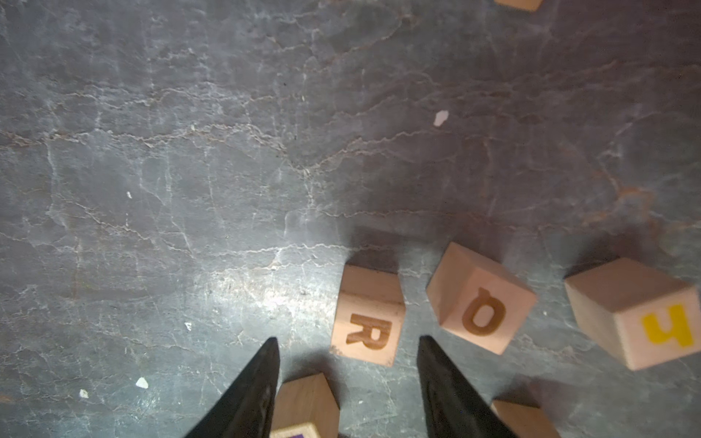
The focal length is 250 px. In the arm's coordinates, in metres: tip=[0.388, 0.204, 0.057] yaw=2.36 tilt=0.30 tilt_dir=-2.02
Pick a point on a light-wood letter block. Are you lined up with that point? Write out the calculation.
Light-wood letter block: pixel (371, 311)
Where the gripper would land: (351, 328)
Error right in the image ≈ 0.009 m
Error up in the image ≈ 0.008 m
Image right, in the arm's axes = (cos(yaw), sin(yaw)) = (cos(2.36), sin(2.36)) = (-0.710, 0.704)
Image up, in the arm's axes = (-sin(yaw), cos(yaw)) = (-0.704, -0.710)
Move = error right * image right + error up * image up = 0.009 * (-0.710, 0.704) + 0.008 * (-0.704, -0.710) = (-0.012, 0.001) m
Target = tip + move = (0.388, 0.204) + (-0.012, 0.001) = (0.376, 0.205) m
Distance to move = sqrt((-0.012)^2 + 0.001^2) = 0.012 m
Lined up (within 0.02 m)? 0.012 < 0.02, so yes
